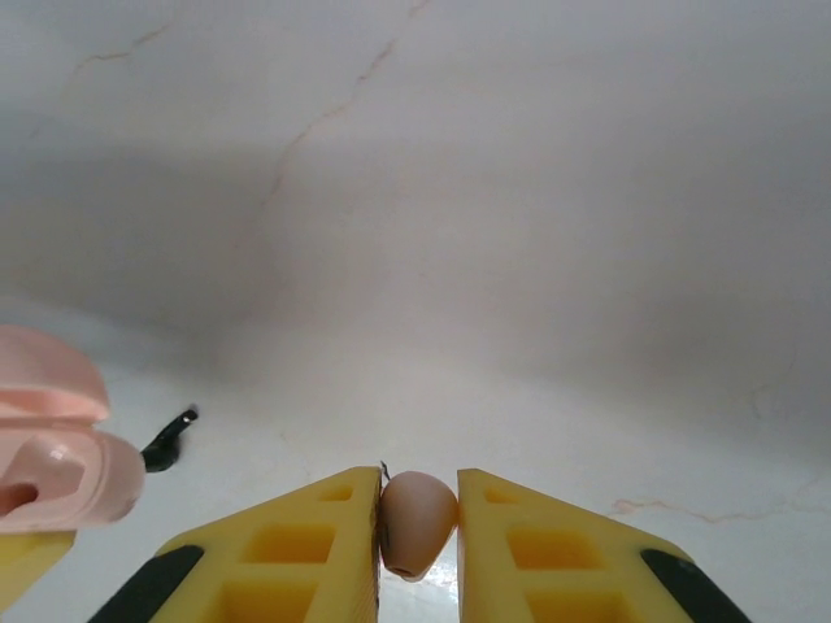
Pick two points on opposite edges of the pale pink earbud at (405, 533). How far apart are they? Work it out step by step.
True span ≈ 1.6 cm
Endpoints: (387, 568), (436, 478)
Span in the image = sqrt((436 - 387)^2 + (568 - 478)^2) = 102 px
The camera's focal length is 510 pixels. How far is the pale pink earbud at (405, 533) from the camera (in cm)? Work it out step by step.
Distance from the camera = focal length * true span / span in the image = 510 * 1.6 / 102 = 8.0 cm
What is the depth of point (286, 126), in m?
0.200
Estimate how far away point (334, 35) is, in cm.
19.1
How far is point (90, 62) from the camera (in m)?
0.263
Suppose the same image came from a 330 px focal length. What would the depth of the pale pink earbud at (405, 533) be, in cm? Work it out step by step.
Distance from the camera = focal length * true span / span in the image = 330 * 1.6 / 102 = 5.2 cm
